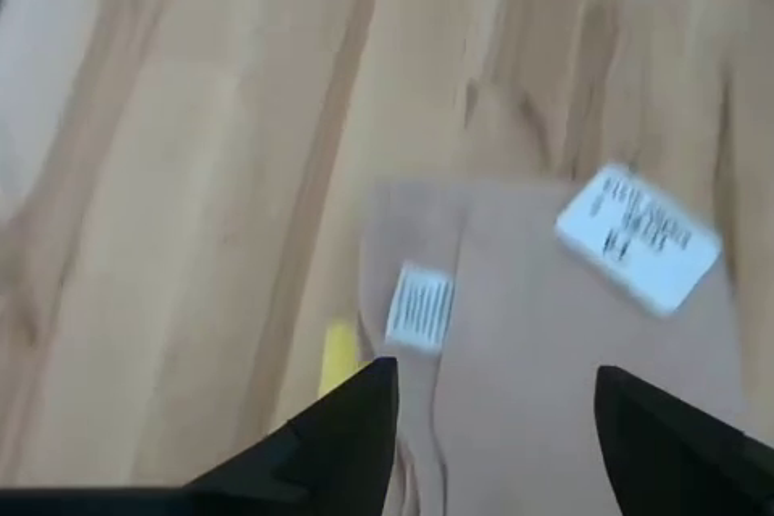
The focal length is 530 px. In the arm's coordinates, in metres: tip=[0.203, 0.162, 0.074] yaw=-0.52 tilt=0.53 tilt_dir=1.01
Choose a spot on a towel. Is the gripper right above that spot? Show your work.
Towel: pixel (578, 387)
Going straight down, the gripper lands at: (478, 381)
Gap right in the image ≈ 0.032 m
Gap up in the image ≈ -0.003 m
Image right, in the arm's axes = (cos(yaw), sin(yaw)) = (cos(-0.52), sin(-0.52)) = (0.868, -0.497)
Image up, in the arm's axes = (-sin(yaw), cos(yaw)) = (0.497, 0.868)
Move = gap right × image right + gap up × image up = 0.032 × (0.868, -0.497) + (-0.003) × (0.497, 0.868) = (0.026, -0.019) m
Target = tip + move = (0.203, 0.162) + (0.026, -0.019) = (0.229, 0.143) m
Length of the move = √(0.026² + (-0.019)²) = 0.032 m
Lined up (within 0.02 m)? 0.032 ≥ 0.02, so no
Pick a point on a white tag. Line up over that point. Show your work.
White tag: pixel (637, 239)
Going straight down, the gripper lands at: (478, 381)
Gap right in the image ≈ 0.056 m
Gap up in the image ≈ 0.048 m
Image right, in the arm's axes = (cos(yaw), sin(yaw)) = (cos(-0.52), sin(-0.52)) = (0.868, -0.497)
Image up, in the arm's axes = (-sin(yaw), cos(yaw)) = (0.497, 0.868)
Move = gap right × image right + gap up × image up = 0.056 × (0.868, -0.497) + 0.048 × (0.497, 0.868) = (0.072, 0.014) m
Target = tip + move = (0.203, 0.162) + (0.072, 0.014) = (0.275, 0.176) m
Length of the move = √(0.072² + 0.014²) = 0.073 m
Lined up already (within 0.02 m)? 0.073 ≥ 0.02, so no
